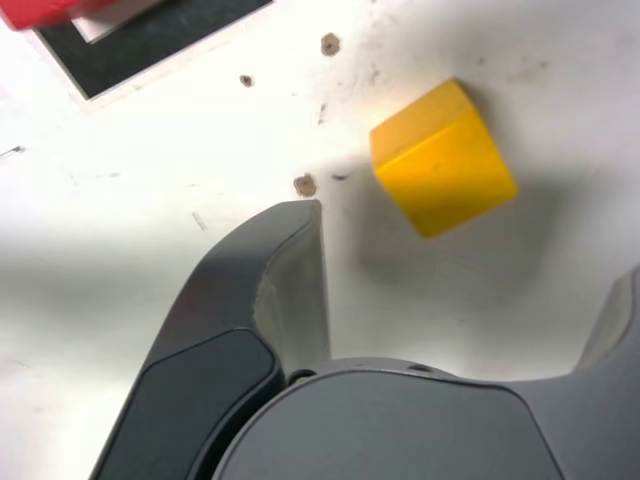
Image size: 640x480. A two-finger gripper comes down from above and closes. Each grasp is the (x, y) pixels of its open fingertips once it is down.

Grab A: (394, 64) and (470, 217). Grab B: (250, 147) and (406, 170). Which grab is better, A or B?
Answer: A

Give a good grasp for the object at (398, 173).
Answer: [[372, 186], [506, 107]]

